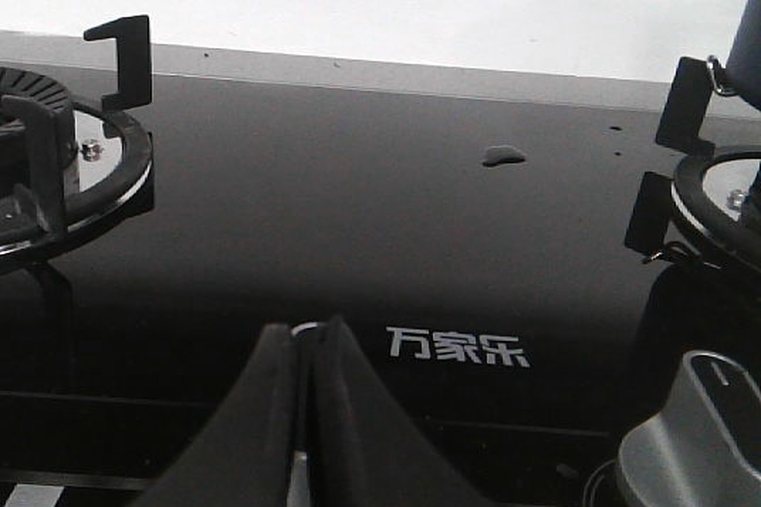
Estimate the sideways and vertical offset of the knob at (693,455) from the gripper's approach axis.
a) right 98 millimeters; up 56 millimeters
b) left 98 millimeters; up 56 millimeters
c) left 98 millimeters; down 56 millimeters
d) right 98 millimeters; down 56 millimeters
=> d
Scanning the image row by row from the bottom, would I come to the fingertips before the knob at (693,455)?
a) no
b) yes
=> a
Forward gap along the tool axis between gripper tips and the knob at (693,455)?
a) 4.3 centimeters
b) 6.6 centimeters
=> a
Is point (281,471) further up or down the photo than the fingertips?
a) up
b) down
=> b
